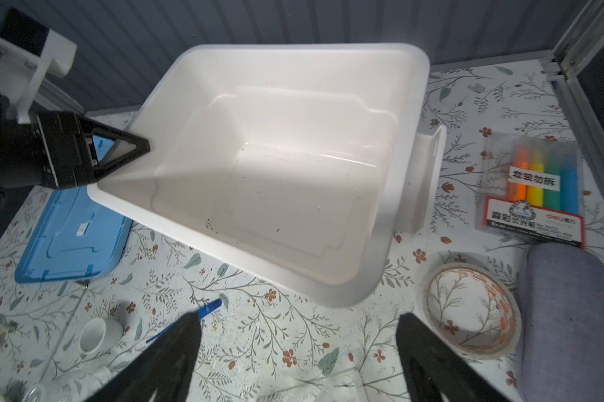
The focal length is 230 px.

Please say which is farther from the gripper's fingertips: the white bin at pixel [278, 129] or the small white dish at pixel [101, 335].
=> The small white dish
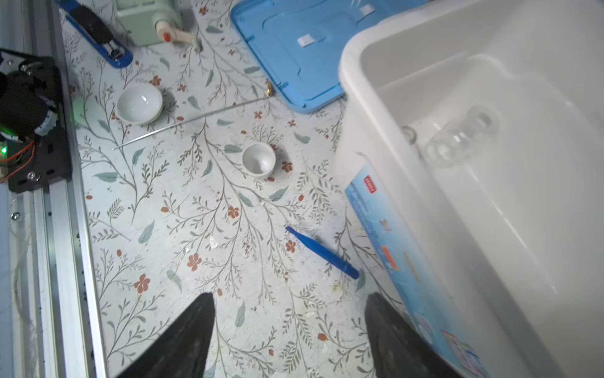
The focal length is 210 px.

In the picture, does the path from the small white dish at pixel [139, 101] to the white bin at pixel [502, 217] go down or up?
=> Down
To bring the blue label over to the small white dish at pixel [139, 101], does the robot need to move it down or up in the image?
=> Up
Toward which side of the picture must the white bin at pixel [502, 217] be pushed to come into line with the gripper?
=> Left
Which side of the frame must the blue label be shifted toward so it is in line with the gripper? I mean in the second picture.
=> Left
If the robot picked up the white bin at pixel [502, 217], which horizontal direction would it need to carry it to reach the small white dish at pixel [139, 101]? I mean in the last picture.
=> Left
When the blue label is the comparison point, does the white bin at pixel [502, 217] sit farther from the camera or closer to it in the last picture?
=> Farther
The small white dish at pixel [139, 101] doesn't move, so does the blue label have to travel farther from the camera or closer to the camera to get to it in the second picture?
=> Farther
